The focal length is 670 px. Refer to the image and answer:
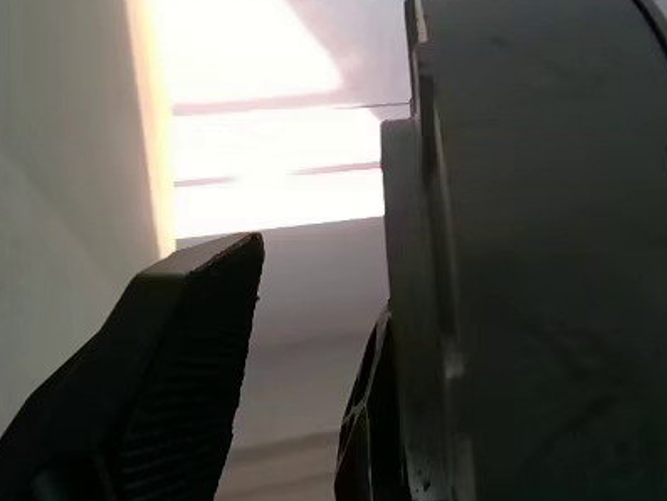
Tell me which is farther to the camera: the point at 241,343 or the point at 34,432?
the point at 241,343

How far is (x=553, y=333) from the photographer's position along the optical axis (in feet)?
0.222

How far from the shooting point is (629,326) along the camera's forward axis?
67 millimetres

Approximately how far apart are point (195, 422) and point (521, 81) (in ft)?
0.184

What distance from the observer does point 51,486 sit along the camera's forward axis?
6.3 centimetres

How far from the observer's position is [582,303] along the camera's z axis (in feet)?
0.222

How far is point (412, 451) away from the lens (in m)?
0.083

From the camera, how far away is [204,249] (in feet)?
0.322

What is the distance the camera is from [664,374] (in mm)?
67

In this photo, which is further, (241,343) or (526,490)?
(241,343)

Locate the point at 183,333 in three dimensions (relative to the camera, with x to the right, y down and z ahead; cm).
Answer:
(-1.7, 0.9, 7.8)

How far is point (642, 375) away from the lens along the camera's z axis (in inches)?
2.63

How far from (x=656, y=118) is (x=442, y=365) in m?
0.039

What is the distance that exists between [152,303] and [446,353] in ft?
0.110

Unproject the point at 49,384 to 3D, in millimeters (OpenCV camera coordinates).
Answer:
(-29, 13, 72)

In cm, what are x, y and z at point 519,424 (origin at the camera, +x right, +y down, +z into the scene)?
(1.9, 1.8, 6.7)

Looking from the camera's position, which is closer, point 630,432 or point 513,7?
point 630,432

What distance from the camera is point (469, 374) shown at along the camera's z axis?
6.8 centimetres
